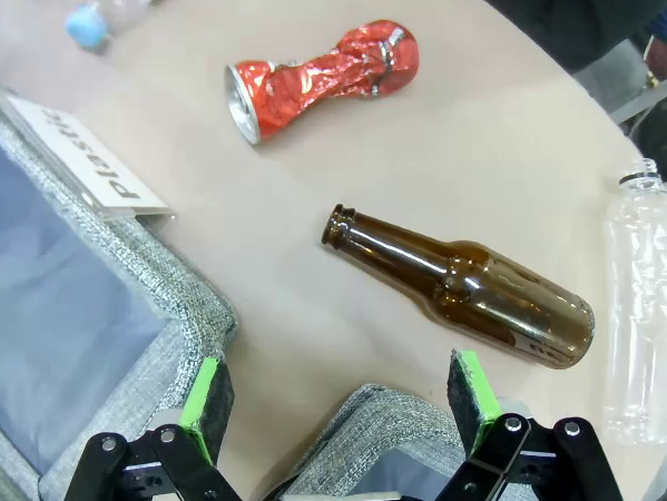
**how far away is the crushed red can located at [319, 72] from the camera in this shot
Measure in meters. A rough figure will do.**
Roughly 0.23 meters from the viewpoint.

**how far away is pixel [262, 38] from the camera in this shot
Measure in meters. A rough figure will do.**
Roughly 0.28 meters from the viewpoint.

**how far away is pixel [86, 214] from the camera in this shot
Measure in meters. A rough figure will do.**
Roughly 0.14 meters from the viewpoint.

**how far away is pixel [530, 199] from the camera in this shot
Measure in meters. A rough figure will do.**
Roughly 0.29 meters from the viewpoint.

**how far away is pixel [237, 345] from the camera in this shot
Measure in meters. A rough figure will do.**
Roughly 0.24 meters from the viewpoint.

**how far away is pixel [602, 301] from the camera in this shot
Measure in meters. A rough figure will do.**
Roughly 0.29 meters from the viewpoint.

